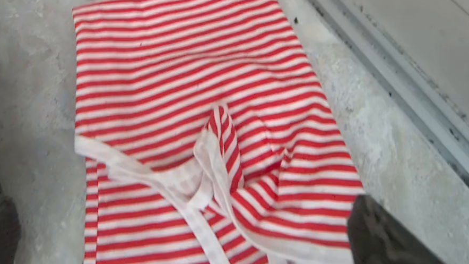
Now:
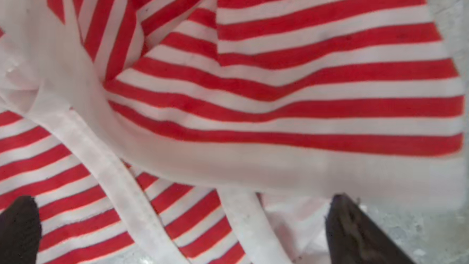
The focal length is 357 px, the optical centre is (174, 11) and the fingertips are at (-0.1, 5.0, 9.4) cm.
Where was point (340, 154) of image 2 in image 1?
[331, 249]
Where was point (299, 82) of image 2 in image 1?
[314, 211]
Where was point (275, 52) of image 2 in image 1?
[304, 196]
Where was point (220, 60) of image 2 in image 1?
[279, 196]
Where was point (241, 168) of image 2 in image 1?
[285, 247]
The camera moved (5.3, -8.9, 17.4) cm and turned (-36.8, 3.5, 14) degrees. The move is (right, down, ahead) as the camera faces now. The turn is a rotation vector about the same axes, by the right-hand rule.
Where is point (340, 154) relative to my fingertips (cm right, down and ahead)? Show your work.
In image 1: (331, 249)
Lens distortion: small, but non-square pixels can throw off triangulation
Estimated depth ≈ 10.1 cm
Right of the camera ≈ 4.7 cm
Down from the camera ≈ 3.8 cm
Offset = (right, down, depth) - fingertips = (4.7, 3.8, 10.1) - (-0.1, 5.0, 9.4) = (4.8, -1.2, 0.7) cm
Would closing now pinch that exact spot? maybe
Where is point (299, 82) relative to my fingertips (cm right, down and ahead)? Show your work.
In image 1: (314, 211)
Lens distortion: small, but non-square pixels can throw off triangulation
Estimated depth ≈ 10.6 cm
Right of the camera = (x - centre x) × depth / focal length = (299 - 174) × 10.6 / 357 = 3.7 cm
Down from the camera = (y - centre y) × depth / focal length = (82 - 11) × 10.6 / 357 = 2.1 cm
Offset = (right, down, depth) - fingertips = (3.7, 2.1, 10.6) - (-0.1, 5.0, 9.4) = (3.8, -2.9, 1.2) cm
Would closing now pinch that exact spot? no
